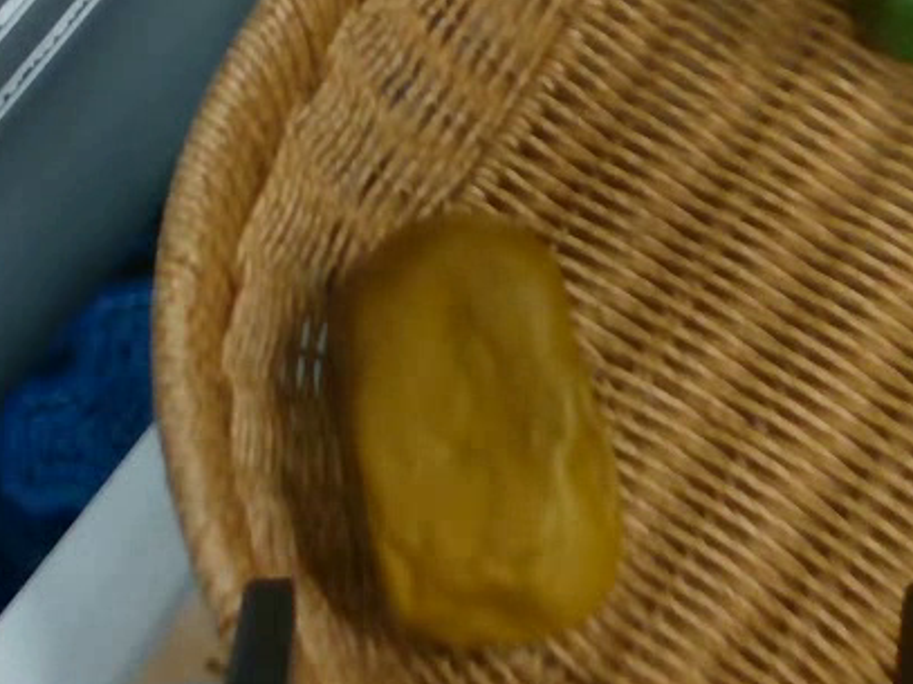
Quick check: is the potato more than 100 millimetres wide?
No

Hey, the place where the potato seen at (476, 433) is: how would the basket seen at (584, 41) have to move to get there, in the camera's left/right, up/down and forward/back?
33 millimetres left, 97 millimetres down and 67 millimetres back

